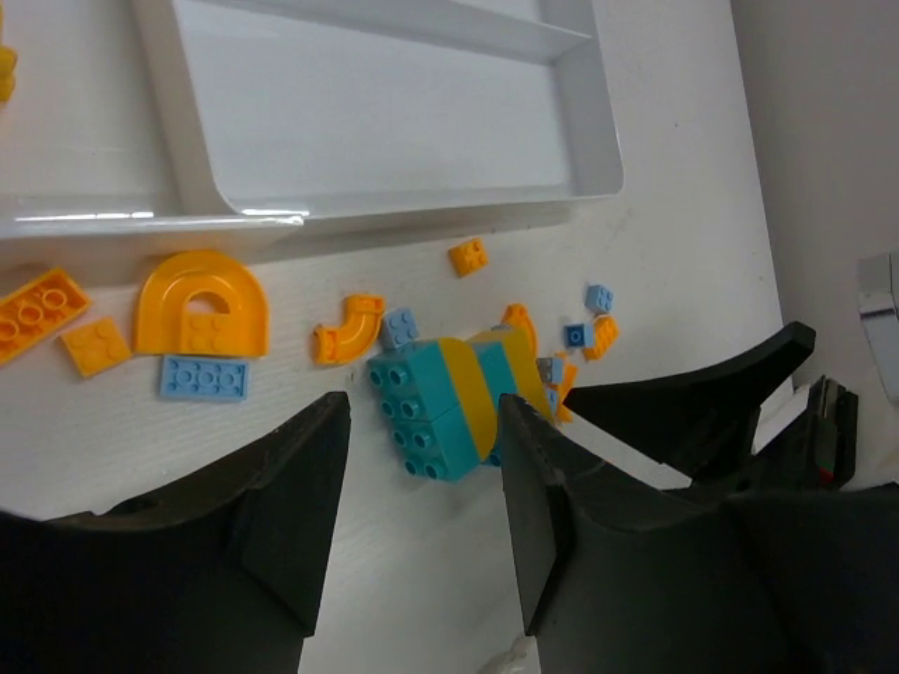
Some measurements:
### If the orange arch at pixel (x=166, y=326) stays put, does the gripper need to shift left to align with it? Format: JSON
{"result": true}

### With the teal brick at pixel (x=438, y=450) as the reference, is the light blue brick at pixel (x=219, y=379) to its left or right in the image? Format: JSON
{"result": "left"}

### Would the small orange brick at pixel (x=94, y=344) have to shift to the right or to the left to be centred horizontally in the shot? Format: JSON
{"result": "right"}

### The orange arch doesn't move. Which direction in the frame, up or down, does the teal brick at pixel (x=438, y=450) have to travel to reach it? Format: JSON
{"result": "up"}

